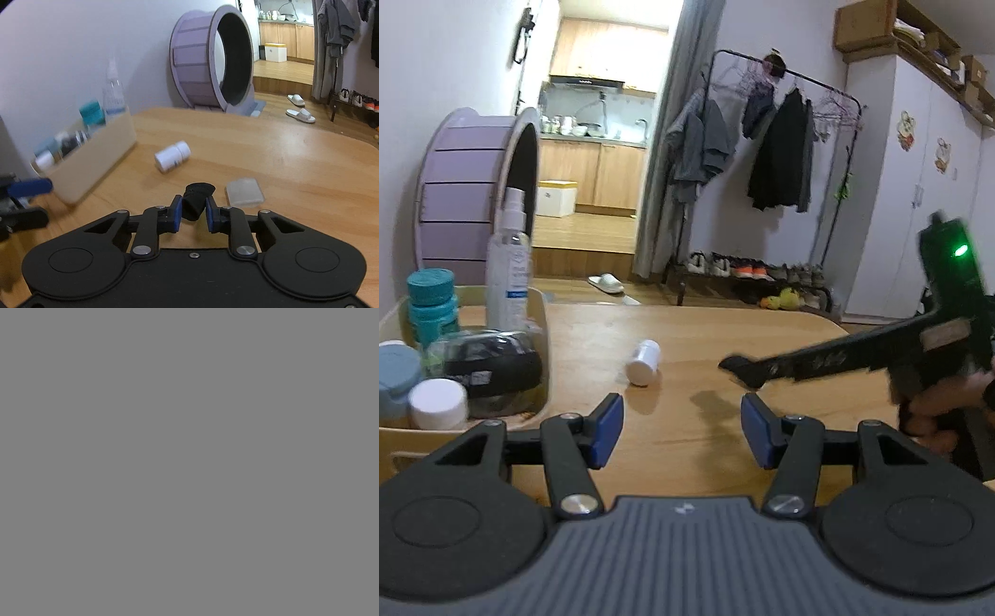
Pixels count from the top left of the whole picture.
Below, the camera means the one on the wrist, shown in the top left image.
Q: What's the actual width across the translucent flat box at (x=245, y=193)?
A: approx. 4.0 centimetres
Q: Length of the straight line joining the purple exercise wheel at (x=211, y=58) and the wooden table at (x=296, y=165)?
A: approx. 81.5 centimetres
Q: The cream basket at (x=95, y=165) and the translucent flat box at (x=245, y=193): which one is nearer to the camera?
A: the translucent flat box
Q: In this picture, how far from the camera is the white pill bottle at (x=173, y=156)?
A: approx. 23.8 centimetres
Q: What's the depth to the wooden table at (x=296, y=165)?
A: approx. 21.0 centimetres
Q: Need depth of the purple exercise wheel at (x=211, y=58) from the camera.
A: approx. 82.8 centimetres
